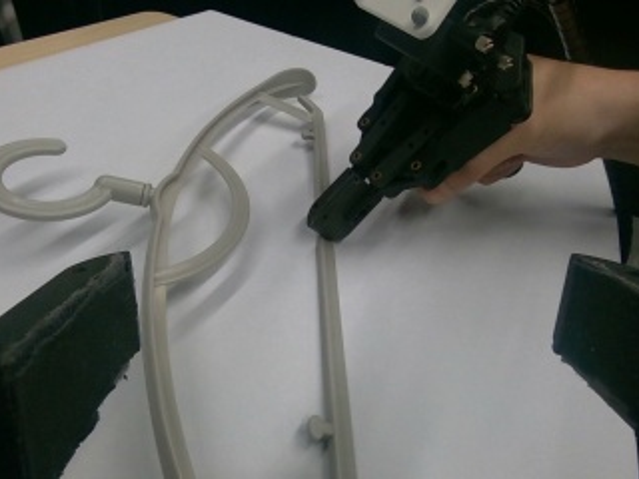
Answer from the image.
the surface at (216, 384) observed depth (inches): 7.5
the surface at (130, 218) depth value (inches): 10.2
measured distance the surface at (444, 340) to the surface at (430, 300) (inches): 1.1
